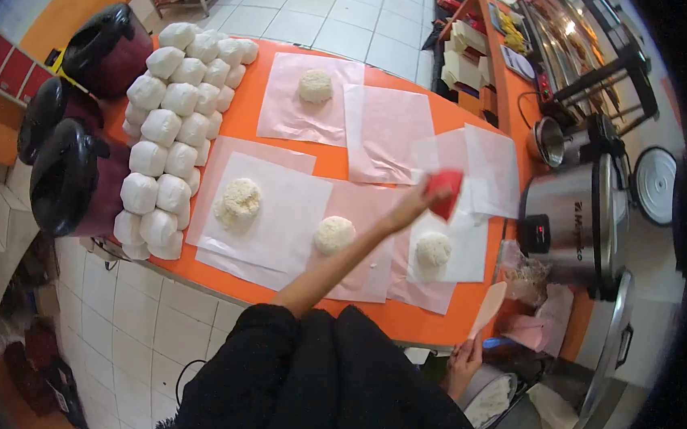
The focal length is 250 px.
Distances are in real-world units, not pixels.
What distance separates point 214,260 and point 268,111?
373mm

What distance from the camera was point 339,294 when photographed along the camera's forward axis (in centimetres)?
53.7

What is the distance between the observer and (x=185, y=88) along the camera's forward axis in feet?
1.244

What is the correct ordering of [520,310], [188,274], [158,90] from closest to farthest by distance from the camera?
[158,90]
[188,274]
[520,310]

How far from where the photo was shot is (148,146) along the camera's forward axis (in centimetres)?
34.8

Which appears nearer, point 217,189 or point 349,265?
point 349,265

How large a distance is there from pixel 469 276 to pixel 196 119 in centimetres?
76.2

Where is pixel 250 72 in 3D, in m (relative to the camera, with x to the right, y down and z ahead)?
(-0.229, -0.370, 0.532)

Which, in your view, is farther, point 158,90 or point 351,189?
point 351,189

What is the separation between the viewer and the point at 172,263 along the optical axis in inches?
18.60

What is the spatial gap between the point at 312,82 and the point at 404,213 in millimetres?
371

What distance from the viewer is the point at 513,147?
0.697 metres

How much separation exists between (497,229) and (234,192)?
0.707 metres

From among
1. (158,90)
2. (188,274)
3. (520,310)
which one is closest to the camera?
(158,90)

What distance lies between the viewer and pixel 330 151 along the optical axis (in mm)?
565

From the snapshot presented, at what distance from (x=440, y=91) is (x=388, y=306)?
62.28 inches

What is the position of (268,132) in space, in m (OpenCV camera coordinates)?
(-0.173, -0.193, 0.541)

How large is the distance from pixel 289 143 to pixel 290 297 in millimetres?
355

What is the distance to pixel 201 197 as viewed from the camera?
19.83 inches

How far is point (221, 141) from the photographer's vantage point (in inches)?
20.37

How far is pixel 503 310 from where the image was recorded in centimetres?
58.2

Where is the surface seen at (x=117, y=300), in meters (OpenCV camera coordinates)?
(-1.513, 0.599, 1.080)
